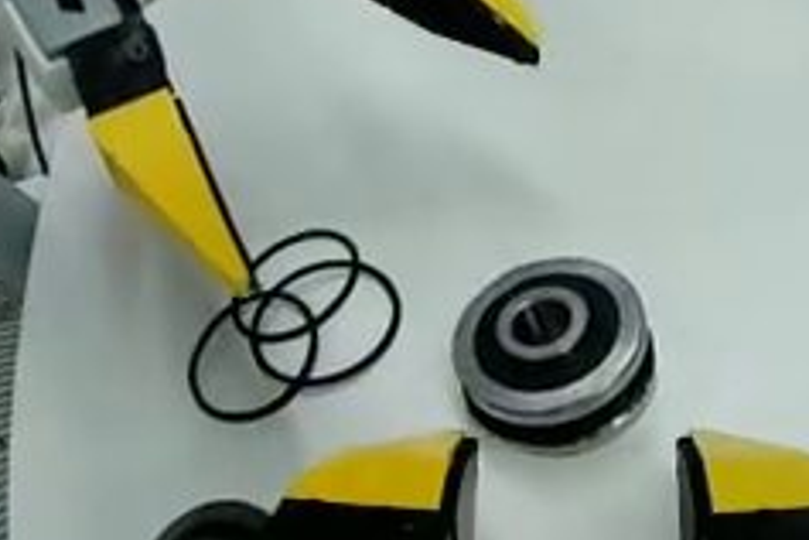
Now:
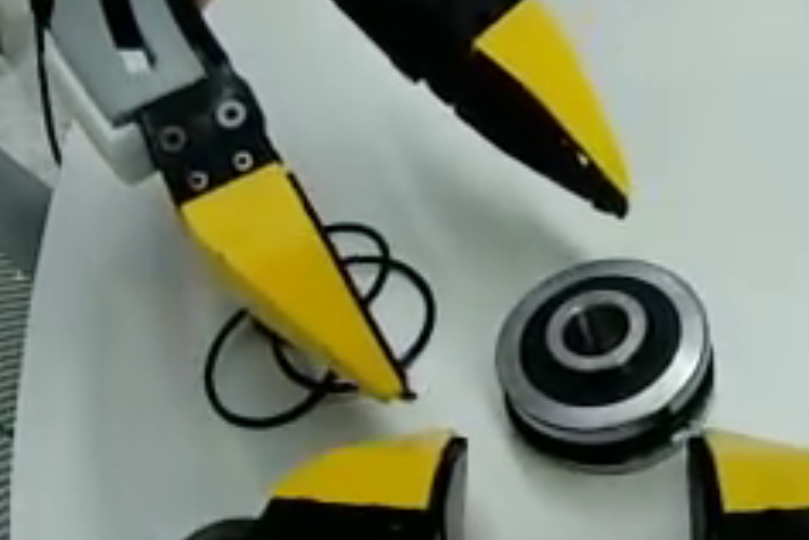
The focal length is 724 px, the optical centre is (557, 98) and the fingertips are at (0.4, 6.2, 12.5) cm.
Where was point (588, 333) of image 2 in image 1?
[535, 325]
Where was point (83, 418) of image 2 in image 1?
[73, 415]
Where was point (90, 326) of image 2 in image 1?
[77, 325]
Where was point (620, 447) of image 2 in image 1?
[566, 429]
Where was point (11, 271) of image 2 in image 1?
[1, 288]
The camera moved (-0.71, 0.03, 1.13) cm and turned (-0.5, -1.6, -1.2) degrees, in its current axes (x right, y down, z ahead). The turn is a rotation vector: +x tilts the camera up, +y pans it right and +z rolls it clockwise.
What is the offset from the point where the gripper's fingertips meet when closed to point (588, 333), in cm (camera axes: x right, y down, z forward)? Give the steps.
Match in image 1: (535, 325)
Lens distortion: too large to triangulate
Depth by eye ≈ 13.3 cm
Right of the camera ≈ 0.6 cm
Down from the camera ≈ 4.5 cm
From the fingertips = (right, down, depth) - fingertips = (0.6, 4.5, 13.3) - (0.4, 6.2, 12.5) = (0.2, -1.7, 0.8) cm
If I closed now, would that point be between the fingertips? maybe
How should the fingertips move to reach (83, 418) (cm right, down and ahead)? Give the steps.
Match in image 1: (73, 415)
Lens distortion: too large to triangulate
Depth by eye ≈ 16.0 cm
Right of the camera ≈ -13.6 cm
Down from the camera ≈ 9.2 cm
From the fingertips = (right, down, depth) - fingertips = (-13.6, 9.2, 16.0) - (0.4, 6.2, 12.5) = (-14.0, 3.0, 3.5) cm
If I closed now, would that point be between the fingertips? no
